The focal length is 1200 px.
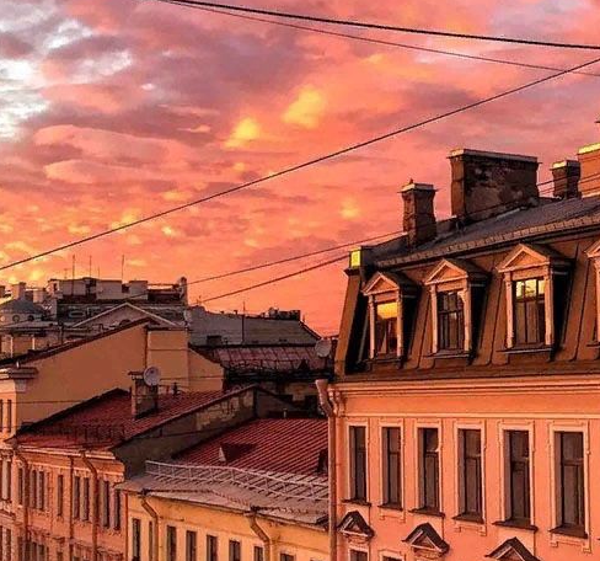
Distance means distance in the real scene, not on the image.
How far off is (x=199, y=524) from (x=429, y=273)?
1277cm

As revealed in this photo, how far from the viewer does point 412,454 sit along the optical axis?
26.0 metres

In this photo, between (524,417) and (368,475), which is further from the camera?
(368,475)

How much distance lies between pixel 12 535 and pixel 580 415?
36.6 metres

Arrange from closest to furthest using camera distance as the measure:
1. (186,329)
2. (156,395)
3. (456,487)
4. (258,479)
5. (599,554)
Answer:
(599,554), (456,487), (258,479), (156,395), (186,329)

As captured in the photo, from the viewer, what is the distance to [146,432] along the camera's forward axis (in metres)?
40.0

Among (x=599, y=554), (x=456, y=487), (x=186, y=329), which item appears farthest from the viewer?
(x=186, y=329)

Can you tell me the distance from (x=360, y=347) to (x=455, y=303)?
3781 mm

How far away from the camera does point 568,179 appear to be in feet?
95.2

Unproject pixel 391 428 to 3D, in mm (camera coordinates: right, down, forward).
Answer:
(2041, 3312, 27030)

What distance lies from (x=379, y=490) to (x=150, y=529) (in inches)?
508

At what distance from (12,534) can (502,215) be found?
102 ft

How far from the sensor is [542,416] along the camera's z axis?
2238cm

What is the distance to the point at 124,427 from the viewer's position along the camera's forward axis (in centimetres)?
4358

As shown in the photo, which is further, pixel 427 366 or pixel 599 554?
pixel 427 366

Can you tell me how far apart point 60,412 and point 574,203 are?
3123cm

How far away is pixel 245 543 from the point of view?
3215cm

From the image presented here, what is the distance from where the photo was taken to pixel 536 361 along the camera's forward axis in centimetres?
2258

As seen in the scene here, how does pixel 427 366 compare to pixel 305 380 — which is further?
pixel 305 380

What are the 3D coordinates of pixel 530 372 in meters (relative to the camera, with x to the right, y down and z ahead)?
(4.24, 1.69, 22.38)

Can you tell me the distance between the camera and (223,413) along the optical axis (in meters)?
41.6

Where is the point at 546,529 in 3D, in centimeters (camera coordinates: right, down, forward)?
(447, 452, 2206)

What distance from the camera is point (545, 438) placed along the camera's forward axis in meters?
22.3
